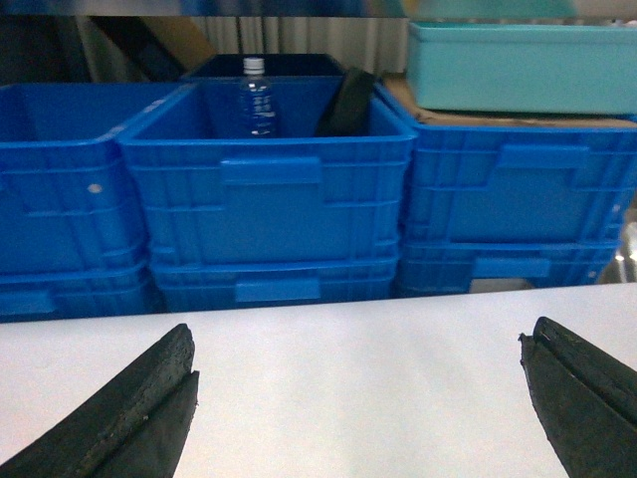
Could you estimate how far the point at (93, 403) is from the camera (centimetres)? It's about 7.6 cm away.
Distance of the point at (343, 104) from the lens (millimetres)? The depth is 604 mm.
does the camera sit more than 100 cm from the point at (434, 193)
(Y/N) N
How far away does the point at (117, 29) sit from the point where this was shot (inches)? The point at (117, 29) sits about 43.0 in away.
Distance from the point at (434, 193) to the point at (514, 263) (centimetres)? ~15.5 cm
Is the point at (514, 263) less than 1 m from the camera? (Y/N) Y
